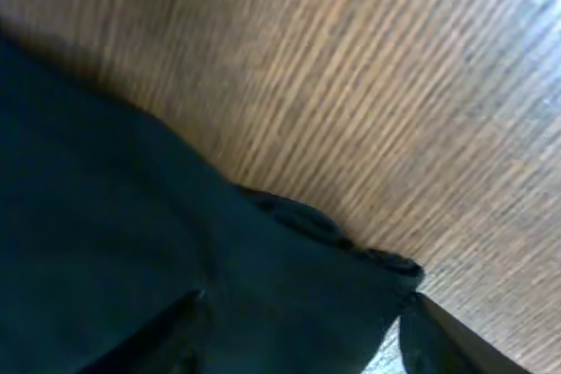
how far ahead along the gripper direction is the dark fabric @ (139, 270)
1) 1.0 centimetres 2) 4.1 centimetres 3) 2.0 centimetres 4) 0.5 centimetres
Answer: 3)
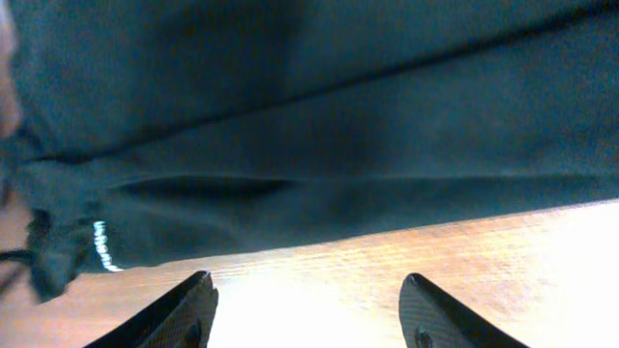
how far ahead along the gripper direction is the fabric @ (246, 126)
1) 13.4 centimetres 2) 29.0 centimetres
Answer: 1)
